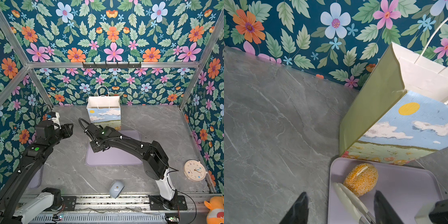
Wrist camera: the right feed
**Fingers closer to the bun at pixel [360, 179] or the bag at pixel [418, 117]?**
bag

